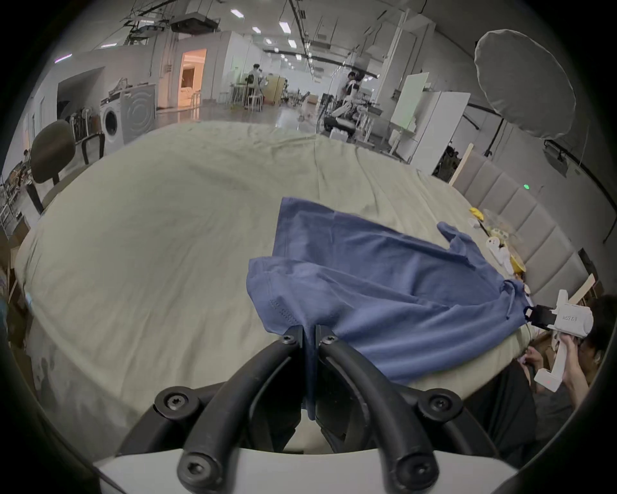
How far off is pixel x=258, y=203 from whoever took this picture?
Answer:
around 12.6 inches
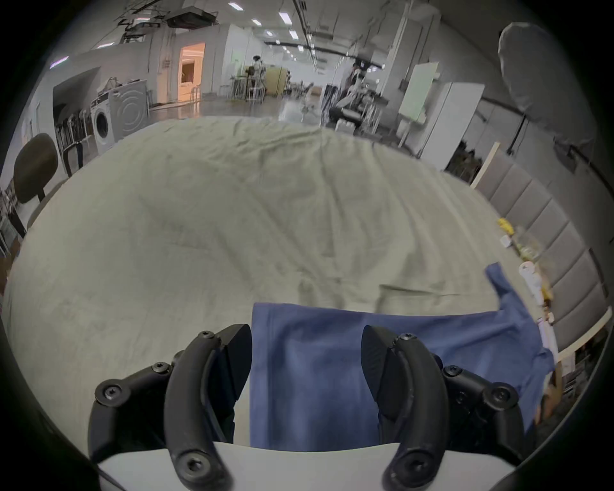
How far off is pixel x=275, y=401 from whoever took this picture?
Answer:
around 3.9 inches
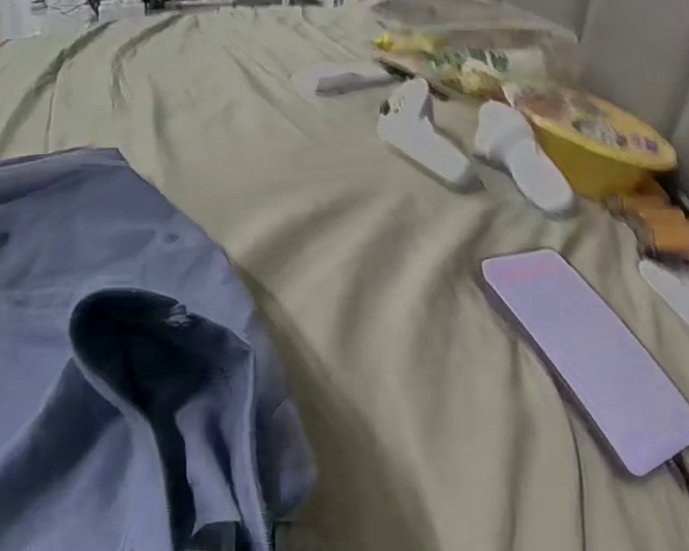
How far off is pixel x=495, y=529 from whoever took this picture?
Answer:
around 7.0 inches
